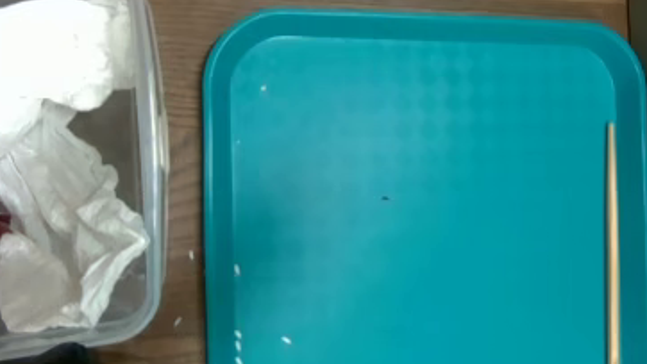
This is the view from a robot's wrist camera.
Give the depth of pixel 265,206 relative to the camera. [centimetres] 36.5 centimetres
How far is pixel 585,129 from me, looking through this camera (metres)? 0.401 metres
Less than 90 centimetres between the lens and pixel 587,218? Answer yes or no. Yes
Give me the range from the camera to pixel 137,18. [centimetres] 25.6 centimetres
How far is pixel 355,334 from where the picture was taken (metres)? 0.372 metres
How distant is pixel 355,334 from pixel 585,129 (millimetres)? 217 millimetres
